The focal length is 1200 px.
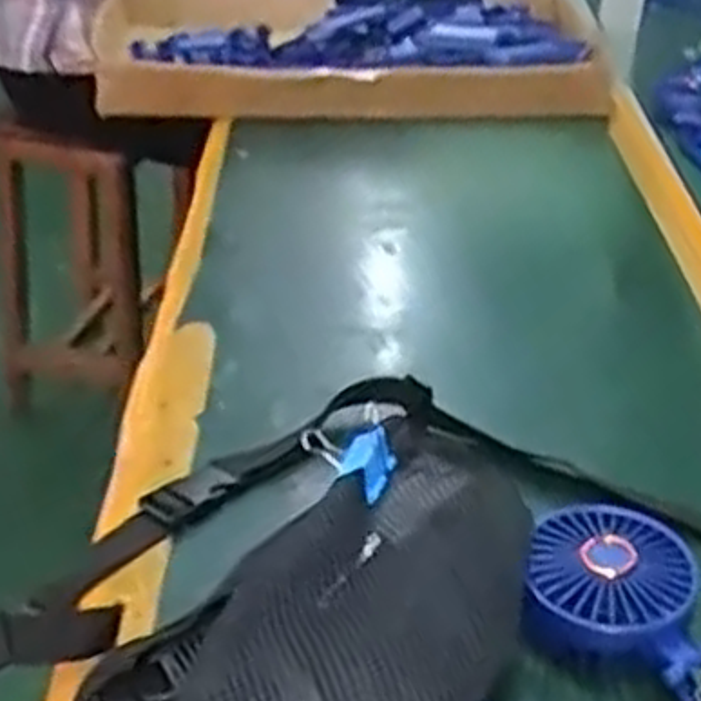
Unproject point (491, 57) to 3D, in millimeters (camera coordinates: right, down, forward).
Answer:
(148, -308, 1247)

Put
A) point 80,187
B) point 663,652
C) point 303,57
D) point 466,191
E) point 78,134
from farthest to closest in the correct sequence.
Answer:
1. point 80,187
2. point 78,134
3. point 303,57
4. point 466,191
5. point 663,652

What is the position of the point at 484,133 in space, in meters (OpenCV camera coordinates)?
(0.132, -0.214, 1.176)

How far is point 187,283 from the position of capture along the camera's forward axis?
0.902 meters

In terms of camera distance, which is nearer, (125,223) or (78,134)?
(78,134)

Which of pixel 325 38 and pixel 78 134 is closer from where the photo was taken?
pixel 325 38

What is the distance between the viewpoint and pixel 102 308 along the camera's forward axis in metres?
2.173

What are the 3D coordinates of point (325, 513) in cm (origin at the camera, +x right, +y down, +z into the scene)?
(-1.2, 7.7, 57.9)

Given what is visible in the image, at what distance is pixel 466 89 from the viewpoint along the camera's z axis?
1.218 meters

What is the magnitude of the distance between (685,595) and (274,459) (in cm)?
25.9

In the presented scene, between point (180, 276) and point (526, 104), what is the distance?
48.4 cm

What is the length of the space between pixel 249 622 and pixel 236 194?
0.608 m

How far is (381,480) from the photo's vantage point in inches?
23.69

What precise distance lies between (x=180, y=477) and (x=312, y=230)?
405 mm

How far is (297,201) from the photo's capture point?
108.9 centimetres

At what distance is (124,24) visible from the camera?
1379 millimetres

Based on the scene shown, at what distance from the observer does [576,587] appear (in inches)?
22.40

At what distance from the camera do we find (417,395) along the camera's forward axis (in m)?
0.746

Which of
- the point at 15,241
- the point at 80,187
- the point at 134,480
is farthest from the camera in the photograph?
the point at 15,241

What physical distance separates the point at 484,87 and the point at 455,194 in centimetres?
14.4

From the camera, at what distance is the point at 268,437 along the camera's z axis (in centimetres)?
73.5

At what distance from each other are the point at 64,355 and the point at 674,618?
169.3cm

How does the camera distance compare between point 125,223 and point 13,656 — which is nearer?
point 13,656
